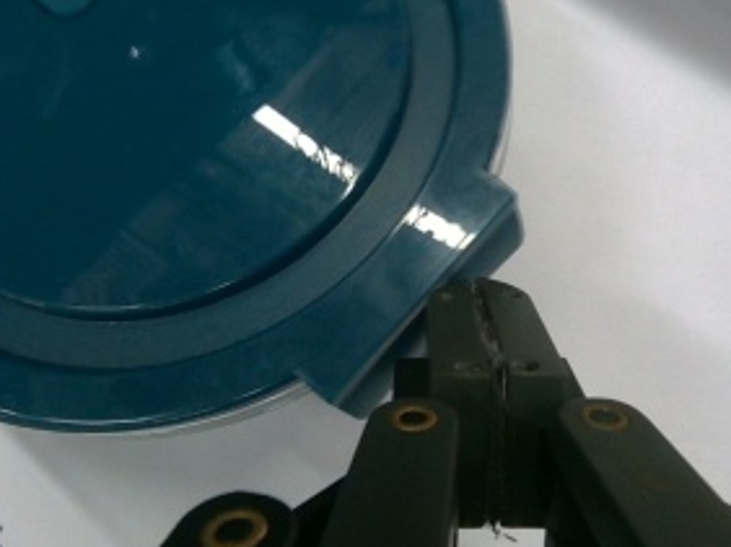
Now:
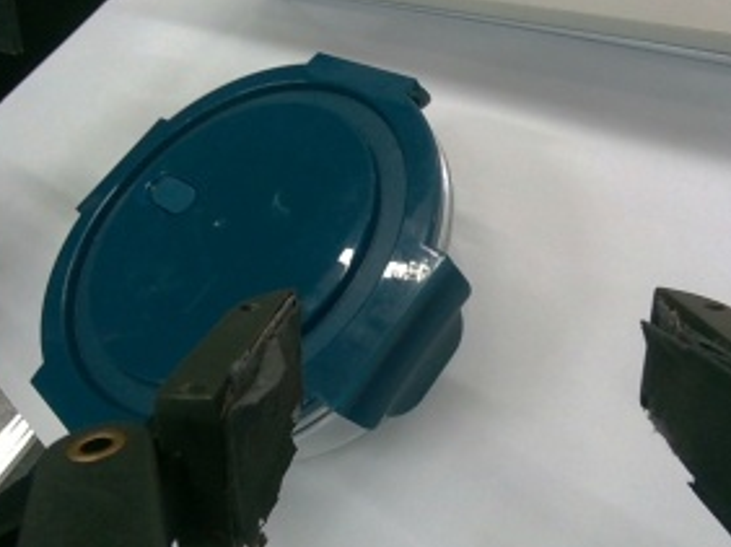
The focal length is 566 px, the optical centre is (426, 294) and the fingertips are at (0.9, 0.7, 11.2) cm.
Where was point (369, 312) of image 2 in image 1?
[389, 258]
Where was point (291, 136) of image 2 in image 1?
out of view
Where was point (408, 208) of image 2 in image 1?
[458, 104]
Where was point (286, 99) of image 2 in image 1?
out of view
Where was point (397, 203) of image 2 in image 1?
[440, 90]
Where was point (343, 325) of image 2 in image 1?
[348, 269]
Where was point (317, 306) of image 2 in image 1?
[308, 230]
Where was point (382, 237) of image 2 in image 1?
[413, 139]
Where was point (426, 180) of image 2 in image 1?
[489, 67]
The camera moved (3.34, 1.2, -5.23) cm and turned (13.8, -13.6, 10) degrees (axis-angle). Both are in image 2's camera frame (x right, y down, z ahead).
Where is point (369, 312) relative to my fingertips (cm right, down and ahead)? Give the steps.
Match in image 1: (389, 258)
Lens distortion: small
With the camera's turn undone = (389, 258) rotated by (-13.8, 13.6, -10) degrees = (531, 391)
Shift in x = 531 - 369 = 162 px
Pixels from centre = 531 - 426 = 105 px
Depth = (focal length × move right - pixels from centre × move ahead) / shift = (566 × 3.34 - 105 × (-5.23)) / 162 = (1890.44 - (-549.15)) / 162 = 2439.59 / 162 = 15.1 cm
Right of the camera = (x - centre x) × depth / focal length = (369 - 426) × 15.1 / 566 = -1.5 cm
Down from the camera = (y - centre y) × depth / focal length = (312 - 294) × 15.1 / 566 = 0.5 cm
Offset = (right, down, depth) - fingertips = (-1.5, 0.5, 15.1) - (0.9, 0.7, 11.2) = (-2.4, -0.2, 3.9) cm
Would the fingertips close on that exact spot? no
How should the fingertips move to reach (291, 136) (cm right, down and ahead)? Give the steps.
Match in image 1: out of view, so can't triangulate
Estimated depth ≈ 19.2 cm
Right of the camera = (x - centre x) × depth / focal length = (291 - 426) × 19.2 / 566 = -4.6 cm
Down from the camera = (y - centre y) × depth / focal length = (136 - 294) × 19.2 / 566 = -5.4 cm
Offset = (right, down, depth) - fingertips = (-4.6, -5.4, 19.2) - (0.9, 0.7, 11.2) = (-5.5, -6.1, 8.0) cm
Would the fingertips close on that exact spot? no
